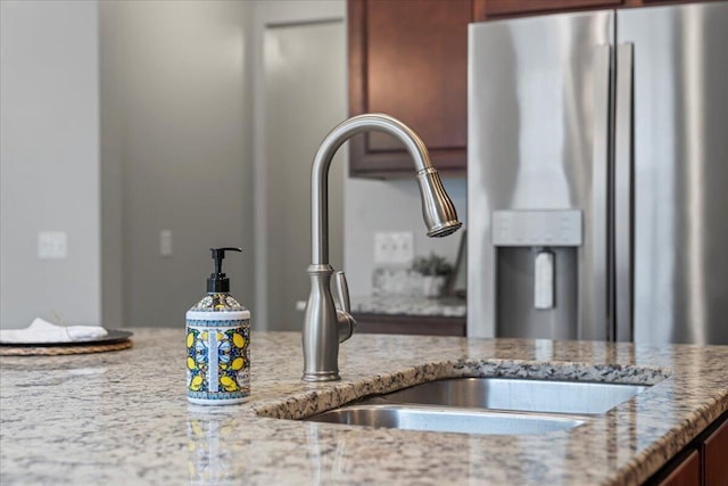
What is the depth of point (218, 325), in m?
1.281
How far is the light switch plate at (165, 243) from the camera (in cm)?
450.0
